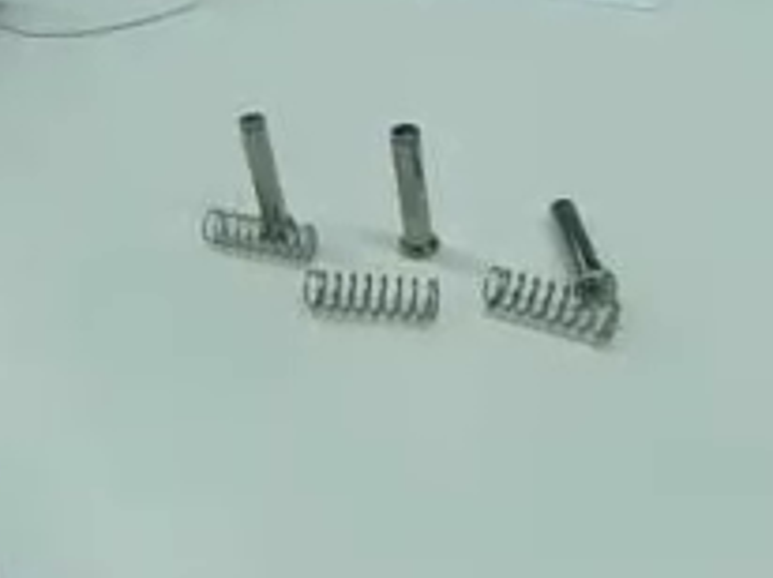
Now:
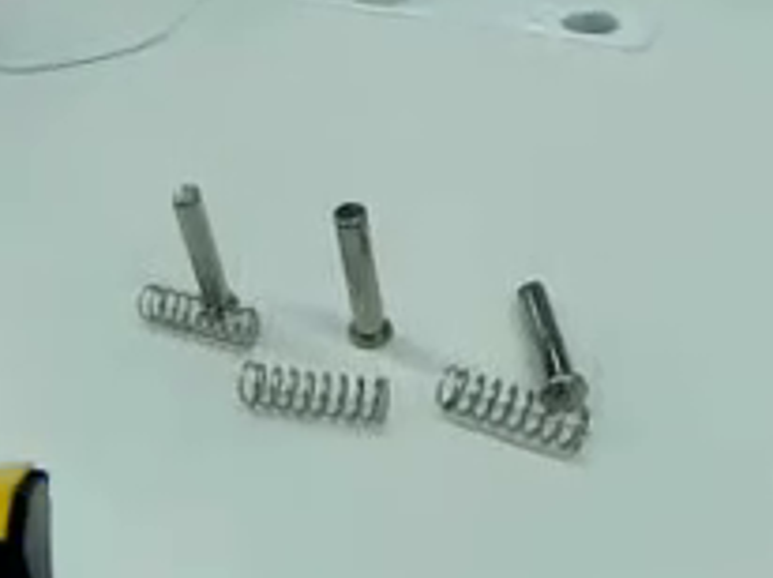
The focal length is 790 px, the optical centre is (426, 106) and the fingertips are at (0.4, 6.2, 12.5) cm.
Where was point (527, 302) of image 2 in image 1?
[559, 217]
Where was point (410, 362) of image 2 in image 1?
[457, 267]
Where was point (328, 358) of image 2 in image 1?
[383, 265]
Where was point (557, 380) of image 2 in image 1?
[589, 276]
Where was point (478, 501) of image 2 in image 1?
[521, 391]
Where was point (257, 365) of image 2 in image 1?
[318, 273]
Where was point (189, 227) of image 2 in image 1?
[253, 151]
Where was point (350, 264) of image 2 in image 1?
[403, 182]
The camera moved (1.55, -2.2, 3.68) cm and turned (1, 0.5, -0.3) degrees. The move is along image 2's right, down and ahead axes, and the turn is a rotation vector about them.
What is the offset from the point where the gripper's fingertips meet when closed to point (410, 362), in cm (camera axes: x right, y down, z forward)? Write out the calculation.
Same point in image 1: (457, 267)
Lens distortion: too large to triangulate
Estimated depth ≈ 28.0 cm
Right of the camera ≈ -0.6 cm
Down from the camera ≈ 9.4 cm
From the fingertips = (right, down, depth) − fingertips = (-0.6, 9.4, 28.0) − (0.4, 6.2, 12.5) = (-1.0, 3.2, 15.5) cm
Would closing now pinch that exact spot? no
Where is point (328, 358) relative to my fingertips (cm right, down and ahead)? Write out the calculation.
Same point in image 1: (383, 265)
Lens distortion: too large to triangulate
Estimated depth ≈ 28.3 cm
Right of the camera ≈ -3.7 cm
Down from the camera ≈ 9.4 cm
From the fingertips = (right, down, depth) − fingertips = (-3.7, 9.4, 28.3) − (0.4, 6.2, 12.5) = (-4.1, 3.2, 15.8) cm
Would closing now pinch that exact spot? no
